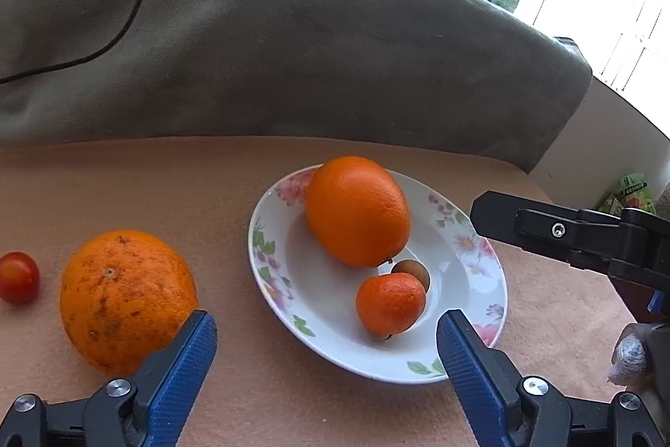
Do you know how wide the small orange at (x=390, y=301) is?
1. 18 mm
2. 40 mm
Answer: 2.
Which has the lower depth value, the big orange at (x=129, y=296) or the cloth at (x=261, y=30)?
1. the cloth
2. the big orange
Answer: 2.
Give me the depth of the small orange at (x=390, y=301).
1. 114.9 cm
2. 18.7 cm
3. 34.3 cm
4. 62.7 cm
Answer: 2.
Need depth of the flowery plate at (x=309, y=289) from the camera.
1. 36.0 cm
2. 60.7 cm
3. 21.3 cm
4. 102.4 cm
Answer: 3.
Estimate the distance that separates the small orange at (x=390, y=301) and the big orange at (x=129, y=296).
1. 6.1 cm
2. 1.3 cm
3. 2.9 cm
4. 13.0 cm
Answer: 4.
